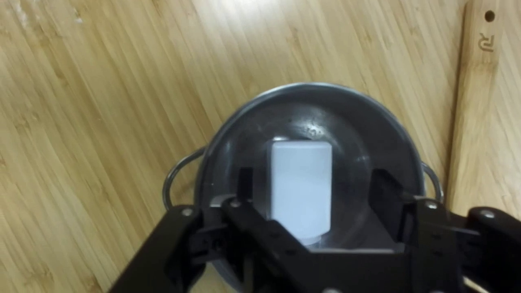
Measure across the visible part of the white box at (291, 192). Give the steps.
True size ≈ 3.3 cm
Endpoints: (270, 192), (331, 192)
Apparent size = 331 − 270 = 61 px
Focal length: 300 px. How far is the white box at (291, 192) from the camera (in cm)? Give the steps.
Depth = focal length × true size / apparent size = 300 × 3.3 / 61 = 16.2 cm
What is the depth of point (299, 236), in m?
0.164
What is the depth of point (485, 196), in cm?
21.7
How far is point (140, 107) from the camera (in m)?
0.195
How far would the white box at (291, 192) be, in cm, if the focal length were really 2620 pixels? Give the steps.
Depth = focal length × true size / apparent size = 2620 × 3.3 / 61 = 141.7 cm
